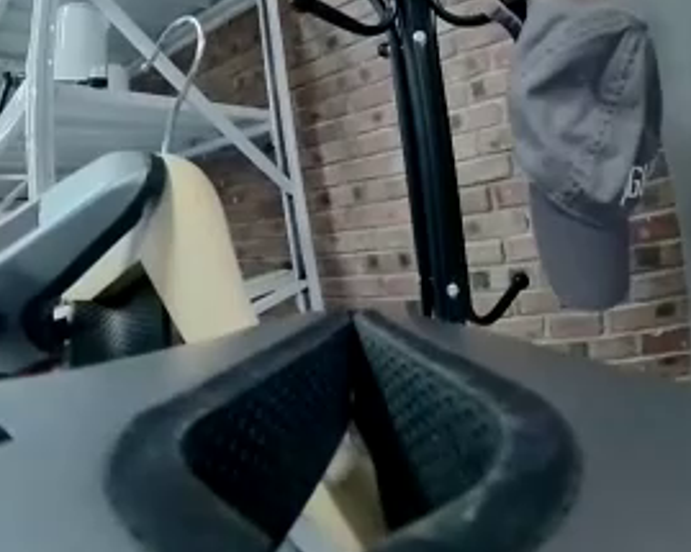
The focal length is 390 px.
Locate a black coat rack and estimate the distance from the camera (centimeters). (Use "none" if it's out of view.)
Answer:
[409, 39], 32 centimetres
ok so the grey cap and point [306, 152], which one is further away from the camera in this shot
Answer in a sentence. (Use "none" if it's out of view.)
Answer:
It would be point [306, 152].
